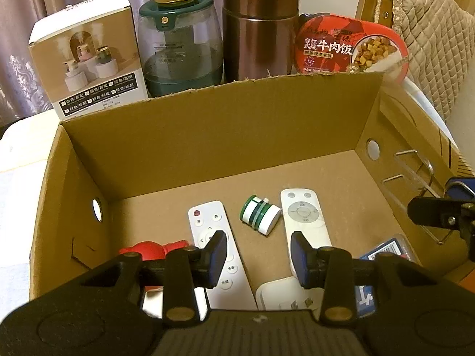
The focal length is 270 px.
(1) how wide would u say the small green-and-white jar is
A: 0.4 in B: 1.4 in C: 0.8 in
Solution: B
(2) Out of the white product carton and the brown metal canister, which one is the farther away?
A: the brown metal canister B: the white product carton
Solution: A
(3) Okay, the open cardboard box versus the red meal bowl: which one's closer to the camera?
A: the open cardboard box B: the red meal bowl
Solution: A
